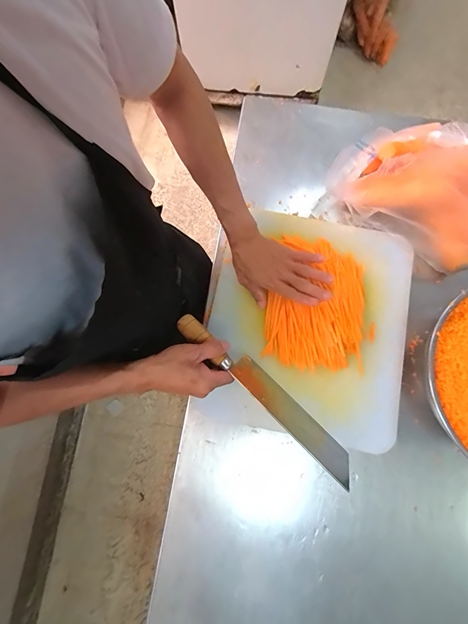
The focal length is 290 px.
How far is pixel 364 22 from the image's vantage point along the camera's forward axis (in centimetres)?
173.0

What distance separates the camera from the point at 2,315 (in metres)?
0.215

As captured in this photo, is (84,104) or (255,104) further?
(255,104)

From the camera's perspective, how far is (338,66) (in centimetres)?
175.7

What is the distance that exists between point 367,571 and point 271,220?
622 mm

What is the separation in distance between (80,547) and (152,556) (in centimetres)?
33.4

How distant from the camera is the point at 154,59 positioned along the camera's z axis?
0.283 m

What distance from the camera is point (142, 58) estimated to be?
27.5 centimetres

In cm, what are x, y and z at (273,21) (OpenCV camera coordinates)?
(17.7, -131.1, 132.2)

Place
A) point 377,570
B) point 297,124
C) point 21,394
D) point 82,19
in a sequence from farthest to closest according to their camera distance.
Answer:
point 297,124 → point 377,570 → point 21,394 → point 82,19

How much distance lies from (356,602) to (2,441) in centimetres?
113.6

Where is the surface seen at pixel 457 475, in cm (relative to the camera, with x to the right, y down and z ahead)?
(38.0, 27.8, 50.0)

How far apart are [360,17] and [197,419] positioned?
2.416m

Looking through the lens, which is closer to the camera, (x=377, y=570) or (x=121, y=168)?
(x=121, y=168)

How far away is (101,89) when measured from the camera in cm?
22.9

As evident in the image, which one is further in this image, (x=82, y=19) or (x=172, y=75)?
(x=172, y=75)

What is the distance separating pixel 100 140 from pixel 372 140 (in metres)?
0.507

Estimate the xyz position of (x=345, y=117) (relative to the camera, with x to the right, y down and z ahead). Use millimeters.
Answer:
(242, -424, 641)

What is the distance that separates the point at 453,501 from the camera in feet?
1.628

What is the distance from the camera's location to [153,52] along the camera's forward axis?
0.919ft

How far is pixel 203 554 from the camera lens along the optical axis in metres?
0.479

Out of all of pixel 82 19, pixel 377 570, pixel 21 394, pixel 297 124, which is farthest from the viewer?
pixel 297 124

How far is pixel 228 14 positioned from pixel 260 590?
2.027 metres
